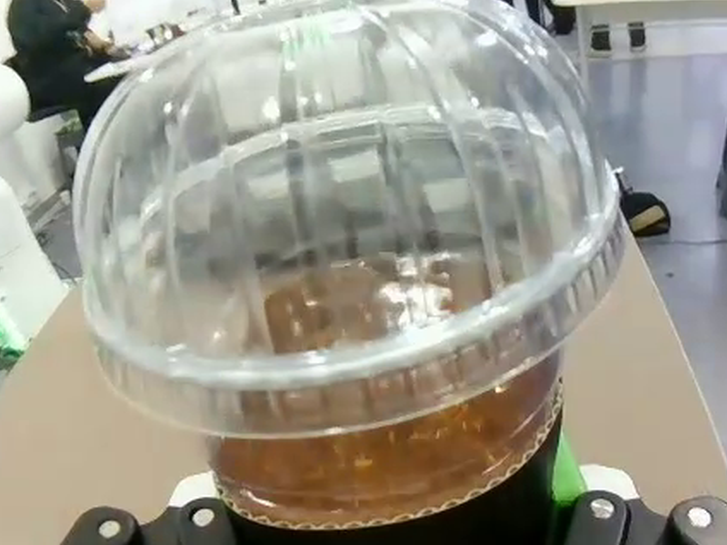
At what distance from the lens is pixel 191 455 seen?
413 mm

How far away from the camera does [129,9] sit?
7.952 feet

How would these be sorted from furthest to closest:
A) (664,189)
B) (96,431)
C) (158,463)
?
(664,189) → (96,431) → (158,463)

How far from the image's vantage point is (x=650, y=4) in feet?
4.75

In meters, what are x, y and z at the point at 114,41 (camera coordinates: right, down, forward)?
(-1.145, -1.024, 2.529)

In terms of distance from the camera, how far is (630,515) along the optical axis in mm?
96

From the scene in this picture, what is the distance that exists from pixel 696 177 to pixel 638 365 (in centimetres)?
228.7

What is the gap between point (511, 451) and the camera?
0.304 feet

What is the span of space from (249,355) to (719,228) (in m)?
2.30

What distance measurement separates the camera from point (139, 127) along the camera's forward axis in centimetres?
9.1

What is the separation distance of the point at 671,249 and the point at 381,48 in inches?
84.19

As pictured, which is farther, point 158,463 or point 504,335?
point 158,463

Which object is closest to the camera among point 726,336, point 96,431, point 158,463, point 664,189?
point 158,463

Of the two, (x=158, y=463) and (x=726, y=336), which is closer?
(x=158, y=463)

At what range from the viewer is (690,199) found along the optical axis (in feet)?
7.12

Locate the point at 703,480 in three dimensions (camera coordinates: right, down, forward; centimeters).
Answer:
(19.0, 12.0, 30.1)

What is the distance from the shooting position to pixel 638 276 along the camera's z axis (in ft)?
1.53

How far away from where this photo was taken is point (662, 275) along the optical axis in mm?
1853

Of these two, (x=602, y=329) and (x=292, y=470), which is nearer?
(x=292, y=470)

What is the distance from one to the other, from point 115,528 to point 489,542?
65 mm

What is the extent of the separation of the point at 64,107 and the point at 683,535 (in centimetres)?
315.4

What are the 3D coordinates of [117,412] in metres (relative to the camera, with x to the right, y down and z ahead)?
(-0.199, 0.113, 0.468)
